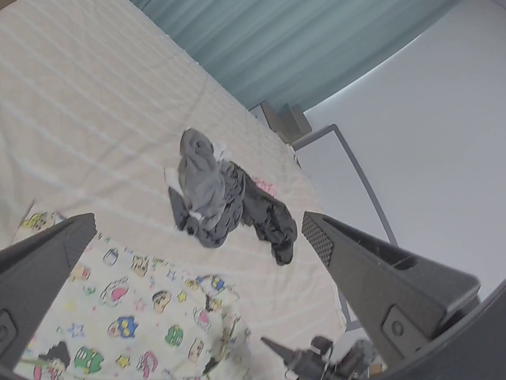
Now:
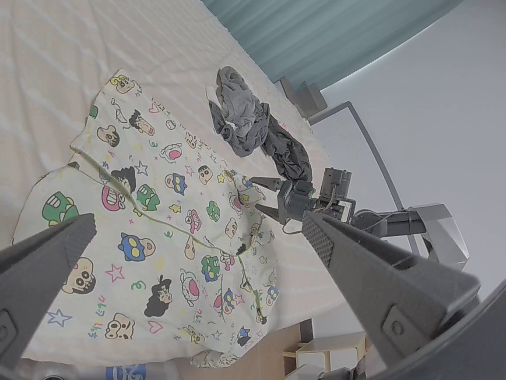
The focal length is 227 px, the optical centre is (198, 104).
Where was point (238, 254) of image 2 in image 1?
[206, 373]
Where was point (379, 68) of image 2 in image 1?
[365, 86]
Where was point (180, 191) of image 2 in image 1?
[130, 334]
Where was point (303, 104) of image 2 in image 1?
[287, 129]
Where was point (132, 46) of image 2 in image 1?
[57, 148]
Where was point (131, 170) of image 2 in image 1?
[61, 345]
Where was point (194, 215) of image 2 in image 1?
[148, 357]
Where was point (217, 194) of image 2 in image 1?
[178, 316]
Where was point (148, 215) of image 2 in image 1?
[91, 378]
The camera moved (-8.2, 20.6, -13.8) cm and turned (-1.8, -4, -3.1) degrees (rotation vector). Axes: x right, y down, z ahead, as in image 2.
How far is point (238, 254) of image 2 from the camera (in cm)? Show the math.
Same point in image 1: (206, 373)
Lens distortion: too large to triangulate
Depth by eye ≈ 43.1 cm
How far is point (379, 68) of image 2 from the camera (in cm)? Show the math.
Same point in image 1: (365, 86)
Lens distortion: too large to triangulate
Depth by eye ≈ 174.5 cm
